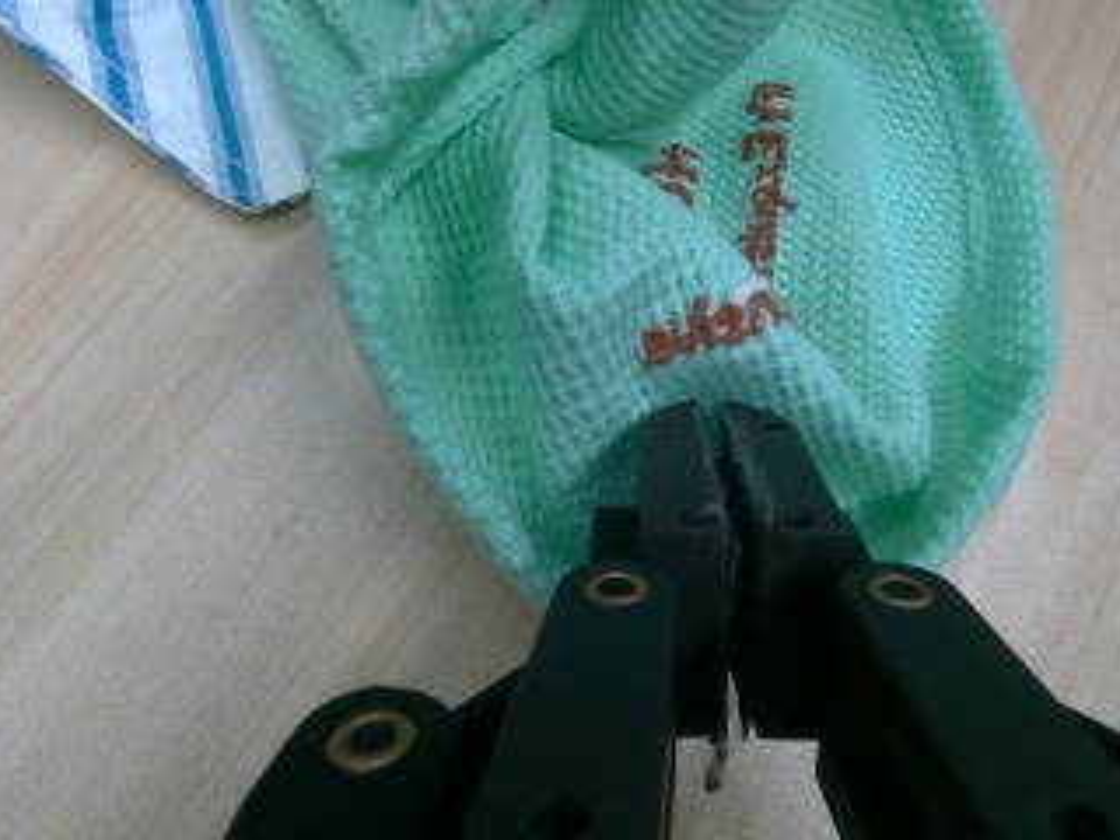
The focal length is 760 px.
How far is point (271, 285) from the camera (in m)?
0.114
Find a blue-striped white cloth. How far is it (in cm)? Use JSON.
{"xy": [162, 61], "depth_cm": 12.0}
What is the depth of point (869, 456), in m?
0.098
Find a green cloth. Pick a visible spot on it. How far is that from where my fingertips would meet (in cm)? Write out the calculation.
Where the fingertips would meet: pixel (713, 463), depth ≈ 11.2 cm
Green cloth: pixel (673, 201), depth ≈ 10.0 cm
Forward = object depth − fingertip depth = 10.0 − 11.2 = -1.2 cm
Right of the fingertips ≈ -0.6 cm
Down from the fingertips ≈ -3.5 cm
Total distance = √(forward² + right² + down²) = √((-1.2)² + (-0.6)² + (-3.5)²) = 3.7 cm
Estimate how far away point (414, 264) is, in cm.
10.1
